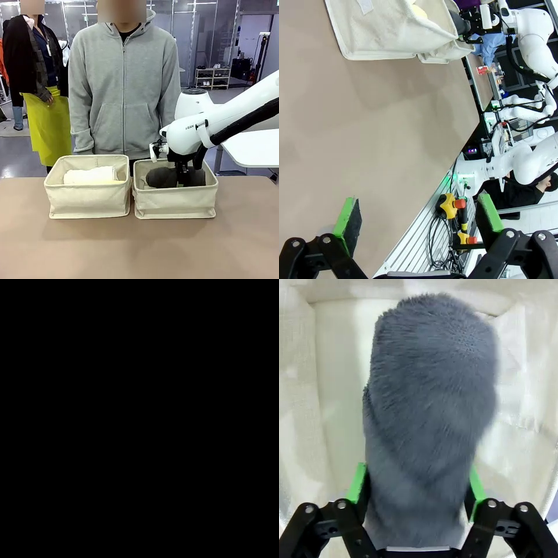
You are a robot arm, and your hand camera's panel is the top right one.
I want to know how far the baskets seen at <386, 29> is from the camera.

27.9 centimetres

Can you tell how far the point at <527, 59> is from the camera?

55.6 centimetres

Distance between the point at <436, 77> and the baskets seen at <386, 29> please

40.7 centimetres

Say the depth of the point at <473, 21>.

59.8 centimetres

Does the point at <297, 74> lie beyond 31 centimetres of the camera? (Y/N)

N

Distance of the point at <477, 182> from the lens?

100.7 centimetres

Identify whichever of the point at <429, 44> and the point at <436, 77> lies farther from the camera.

The point at <436, 77>

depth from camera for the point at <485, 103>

213.7 centimetres

